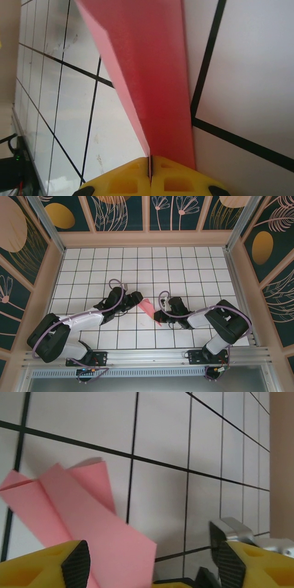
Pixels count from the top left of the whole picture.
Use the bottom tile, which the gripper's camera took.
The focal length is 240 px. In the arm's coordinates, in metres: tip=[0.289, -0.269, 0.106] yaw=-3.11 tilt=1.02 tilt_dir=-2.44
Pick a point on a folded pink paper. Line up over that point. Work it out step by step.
Folded pink paper: pixel (73, 517)
Spot straight below the gripper: (36, 525)
Error right in the picture: about 0.026 m
Error up in the picture: about 0.003 m
Picture right, in the arm's axes = (cos(yaw), sin(yaw)) = (cos(-3.11), sin(-3.11)) = (-1.000, -0.032)
Picture up, in the arm's axes = (-sin(yaw), cos(yaw)) = (0.032, -1.000)
Move = error right * picture right + error up * picture up = 0.026 * (-1.000, -0.032) + 0.003 * (0.032, -1.000) = (-0.026, -0.004) m
New position = tip + move = (0.289, -0.269) + (-0.026, -0.004) = (0.263, -0.273) m
Length of the move = sqrt((-0.026)^2 + (-0.004)^2) = 0.026 m
Already lined up (within 0.02 m)? 0.026 >= 0.02, so no
